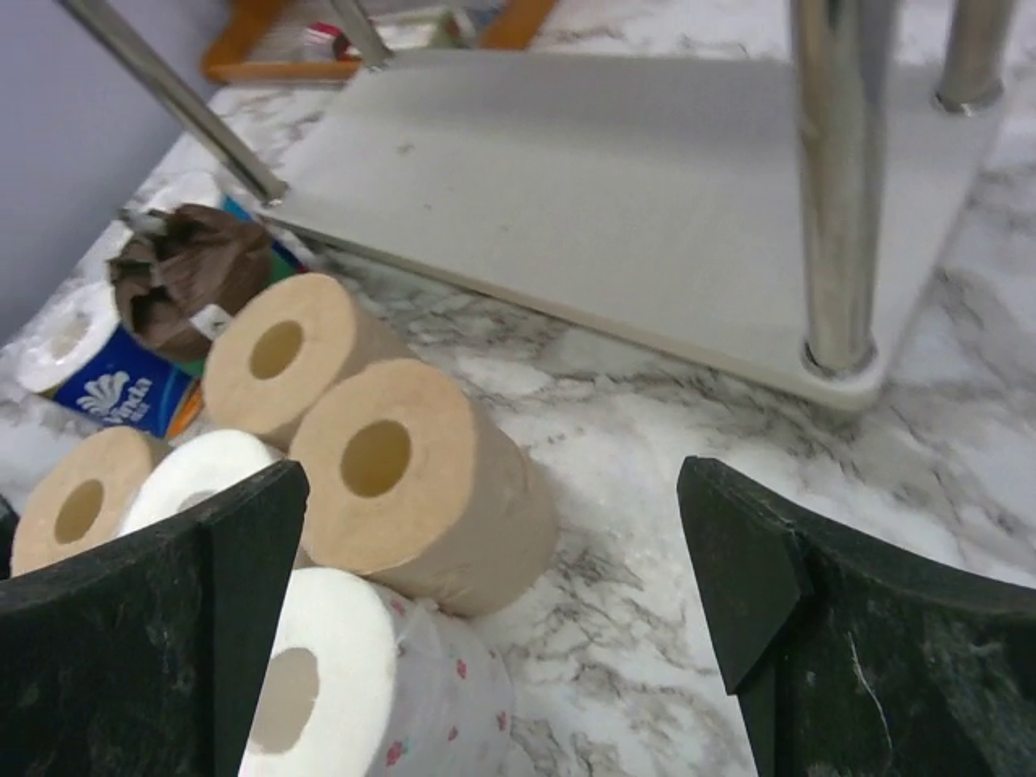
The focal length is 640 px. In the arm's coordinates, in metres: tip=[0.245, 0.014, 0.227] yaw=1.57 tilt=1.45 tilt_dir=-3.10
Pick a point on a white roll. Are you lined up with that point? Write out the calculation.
White roll: pixel (382, 687)
Going straight down, the gripper lands at: (668, 637)
Gap right in the image ≈ -0.092 m
Gap up in the image ≈ -0.029 m
Image right, in the arm's axes = (cos(yaw), sin(yaw)) = (cos(1.57), sin(1.57)) = (0.001, 1.000)
Image up, in the arm's axes = (-sin(yaw), cos(yaw)) = (-1.000, 0.001)
Move = gap right · image right + gap up · image up = -0.092 · (0.001, 1.000) + (-0.029) · (-1.000, 0.001) = (0.029, -0.092) m
Goal = tip + move = (0.245, 0.014) + (0.029, -0.092) = (0.274, -0.078) m
Length of the move = √(0.029² + (-0.092)²) = 0.096 m
Lined up (within 0.02 m)? 0.096 ≥ 0.02, so no
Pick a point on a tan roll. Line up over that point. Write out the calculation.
Tan roll: pixel (429, 505)
Going straight down, the gripper lands at: (668, 637)
Gap right in the image ≈ -0.079 m
Gap up in the image ≈ 0.044 m
Image right, in the arm's axes = (cos(yaw), sin(yaw)) = (cos(1.57), sin(1.57)) = (0.001, 1.000)
Image up, in the arm's axes = (-sin(yaw), cos(yaw)) = (-1.000, 0.001)
Move = gap right · image right + gap up · image up = -0.079 · (0.001, 1.000) + 0.044 · (-1.000, 0.001) = (-0.044, -0.079) m
Goal = tip + move = (0.245, 0.014) + (-0.044, -0.079) = (0.201, -0.065) m
Length of the move = √((-0.044)² + (-0.079)²) = 0.090 m
Lined up already (within 0.02 m)? 0.090 ≥ 0.02, so no
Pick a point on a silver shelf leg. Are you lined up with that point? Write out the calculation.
Silver shelf leg: pixel (844, 39)
Going straight down, the gripper lands at: (668, 637)
Gap right in the image ≈ 0.099 m
Gap up in the image ≈ 0.085 m
Image right, in the arm's axes = (cos(yaw), sin(yaw)) = (cos(1.57), sin(1.57)) = (0.001, 1.000)
Image up, in the arm's axes = (-sin(yaw), cos(yaw)) = (-1.000, 0.001)
Move = gap right · image right + gap up · image up = 0.099 · (0.001, 1.000) + 0.085 · (-1.000, 0.001) = (-0.085, 0.099) m
Goal = tip + move = (0.245, 0.014) + (-0.085, 0.099) = (0.160, 0.113) m
Length of the move = √((-0.085)² + 0.099²) = 0.130 m
Lined up (within 0.02 m)? 0.130 ≥ 0.02, so no
